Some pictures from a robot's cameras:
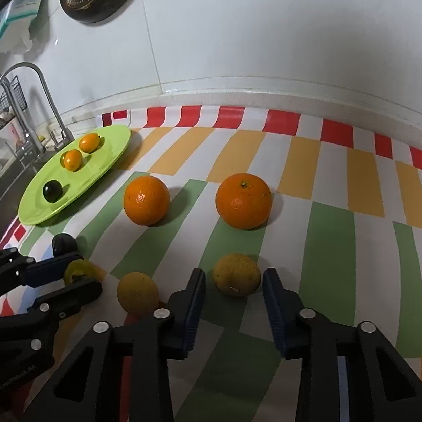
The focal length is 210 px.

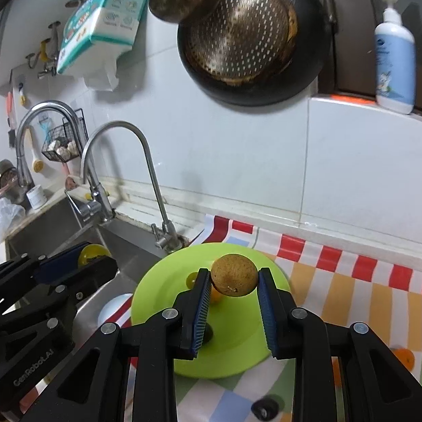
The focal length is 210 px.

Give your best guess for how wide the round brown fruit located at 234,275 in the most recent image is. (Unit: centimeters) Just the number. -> 2.6
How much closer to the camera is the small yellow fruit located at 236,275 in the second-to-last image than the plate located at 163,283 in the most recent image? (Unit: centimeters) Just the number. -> 18.3
